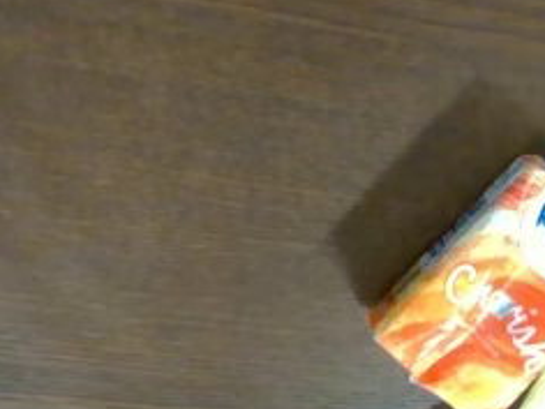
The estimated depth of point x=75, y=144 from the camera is 247 mm.
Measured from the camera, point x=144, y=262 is 256 mm away.
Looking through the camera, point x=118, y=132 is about 246 mm away.
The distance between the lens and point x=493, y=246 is 221 mm.
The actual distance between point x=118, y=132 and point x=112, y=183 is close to 17 mm.
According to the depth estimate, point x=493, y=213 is 221 mm from the camera.
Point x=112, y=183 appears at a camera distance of 250 mm.
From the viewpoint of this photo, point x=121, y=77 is 242 mm away.
